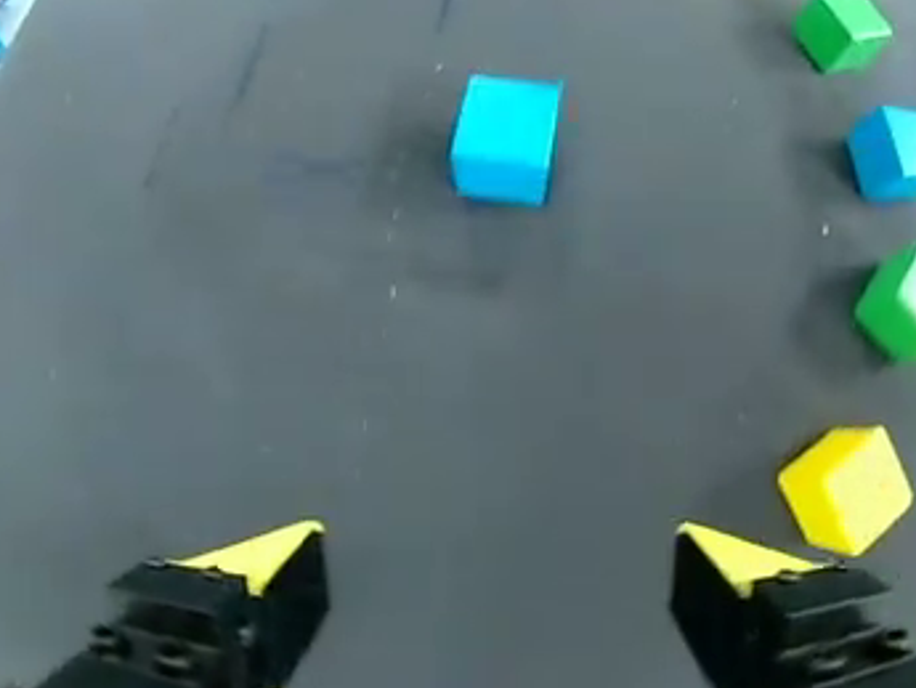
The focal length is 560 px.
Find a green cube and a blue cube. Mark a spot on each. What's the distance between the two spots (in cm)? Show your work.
Green cube: at (912, 301), depth ≈ 15.3 cm
Blue cube: at (505, 128), depth ≈ 16.6 cm
Gap in the image plane ≈ 14.8 cm
Depth gap = 16.6 - 15.3 = 1.3 cm
Distance = √(gap in the image plane² + depth gap²) = √(14.8² + 1.3²) = 14.9 cm
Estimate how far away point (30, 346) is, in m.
0.184
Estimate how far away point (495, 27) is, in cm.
20.9
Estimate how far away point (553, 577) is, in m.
0.167
